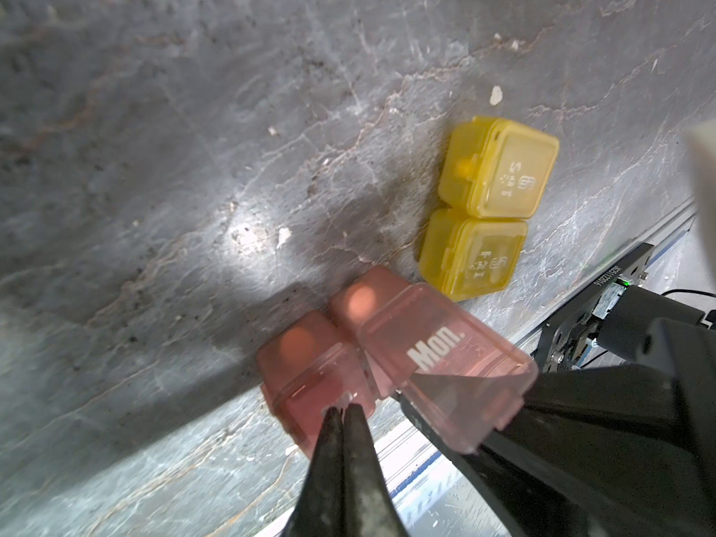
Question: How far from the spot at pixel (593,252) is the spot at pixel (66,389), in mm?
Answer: It comes to 326 mm.

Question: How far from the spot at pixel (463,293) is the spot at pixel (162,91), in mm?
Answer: It comes to 105 mm.

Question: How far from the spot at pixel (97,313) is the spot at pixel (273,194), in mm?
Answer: It comes to 49 mm.

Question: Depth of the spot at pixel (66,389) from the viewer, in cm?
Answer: Depth: 6.9 cm.

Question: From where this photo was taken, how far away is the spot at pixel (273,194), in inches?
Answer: Maybe 3.2 in.

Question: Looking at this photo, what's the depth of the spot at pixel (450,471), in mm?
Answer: Close to 251 mm.

